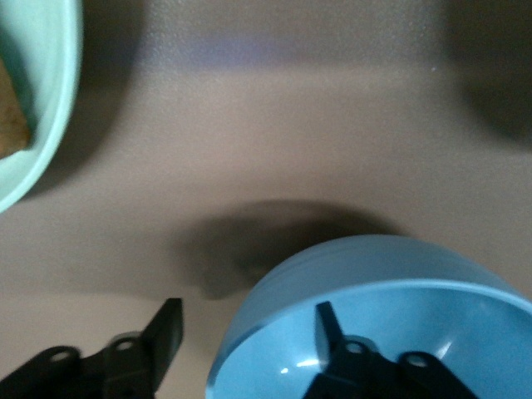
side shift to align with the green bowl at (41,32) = Left: 6.2 cm.
